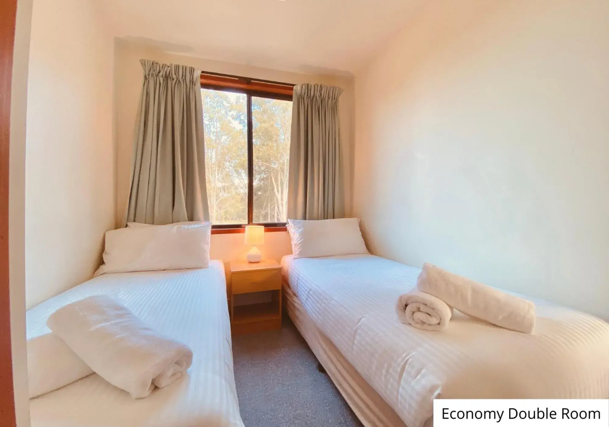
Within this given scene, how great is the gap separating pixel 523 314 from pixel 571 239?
555 millimetres

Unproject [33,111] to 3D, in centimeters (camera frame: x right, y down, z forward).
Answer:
(-134, -50, 124)

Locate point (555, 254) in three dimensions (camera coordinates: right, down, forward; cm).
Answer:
(124, 20, 124)

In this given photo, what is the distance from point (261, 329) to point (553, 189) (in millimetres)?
2204

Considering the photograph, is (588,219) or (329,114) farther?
(329,114)

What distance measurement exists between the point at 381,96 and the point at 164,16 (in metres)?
1.99

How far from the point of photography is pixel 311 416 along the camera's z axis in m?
1.31

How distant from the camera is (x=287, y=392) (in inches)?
58.4

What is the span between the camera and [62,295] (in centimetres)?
141

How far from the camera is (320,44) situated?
235cm

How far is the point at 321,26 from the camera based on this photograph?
2.11 metres

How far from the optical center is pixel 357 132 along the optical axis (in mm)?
2957

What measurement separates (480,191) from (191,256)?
2.16m

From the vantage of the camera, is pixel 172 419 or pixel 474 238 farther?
pixel 474 238

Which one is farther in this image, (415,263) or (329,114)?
(329,114)

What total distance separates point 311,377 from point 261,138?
2.27 m

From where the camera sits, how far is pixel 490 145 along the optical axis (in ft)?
4.98

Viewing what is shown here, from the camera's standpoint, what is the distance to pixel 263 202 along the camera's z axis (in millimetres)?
2801

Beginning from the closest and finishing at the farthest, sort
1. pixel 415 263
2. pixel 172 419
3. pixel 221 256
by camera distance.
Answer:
pixel 172 419 < pixel 415 263 < pixel 221 256

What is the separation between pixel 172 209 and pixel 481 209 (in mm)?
2470

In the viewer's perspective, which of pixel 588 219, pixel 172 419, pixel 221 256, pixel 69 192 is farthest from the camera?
pixel 221 256

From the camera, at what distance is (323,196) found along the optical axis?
2867mm

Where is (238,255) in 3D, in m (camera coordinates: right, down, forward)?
(-0.68, 0.43, 2.59)
